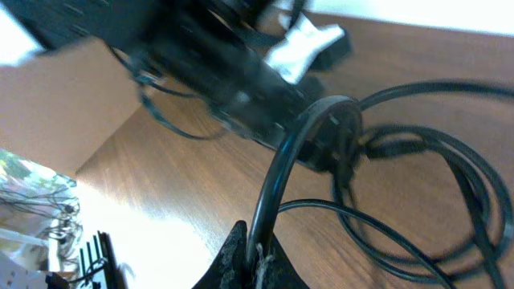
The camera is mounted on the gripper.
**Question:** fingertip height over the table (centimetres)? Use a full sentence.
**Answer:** To bring its tips level with the table, the hand must descend 28.2 centimeters.

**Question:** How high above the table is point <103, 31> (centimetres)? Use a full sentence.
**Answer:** Point <103, 31> is 34.2 centimeters above the table.

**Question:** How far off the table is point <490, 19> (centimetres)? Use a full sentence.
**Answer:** Measured up from the table, point <490, 19> is at 2.0 centimeters.

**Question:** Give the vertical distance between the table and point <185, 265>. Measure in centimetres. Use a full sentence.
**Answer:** Point <185, 265> is 0.0 centimeters above the table.

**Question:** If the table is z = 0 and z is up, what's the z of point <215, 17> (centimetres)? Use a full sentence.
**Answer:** Point <215, 17> is 30.2 centimeters above the table.

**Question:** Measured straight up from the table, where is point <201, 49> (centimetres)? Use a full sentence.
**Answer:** Measured up from the table, point <201, 49> is at 29.9 centimeters.

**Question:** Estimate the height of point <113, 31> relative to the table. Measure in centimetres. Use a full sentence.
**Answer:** Point <113, 31> is 33.9 centimeters above the table.

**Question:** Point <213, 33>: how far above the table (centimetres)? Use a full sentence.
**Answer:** Relative to the table, the height of point <213, 33> is 29.9 centimeters.

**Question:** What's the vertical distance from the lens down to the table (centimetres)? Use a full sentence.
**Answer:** The lens's height over the table is 36.7 centimeters.

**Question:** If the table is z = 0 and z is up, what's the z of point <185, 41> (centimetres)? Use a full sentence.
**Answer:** Relative to the table, the height of point <185, 41> is 30.9 centimeters.

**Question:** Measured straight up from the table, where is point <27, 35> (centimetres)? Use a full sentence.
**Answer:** Relative to the table, the height of point <27, 35> is 35.9 centimeters.

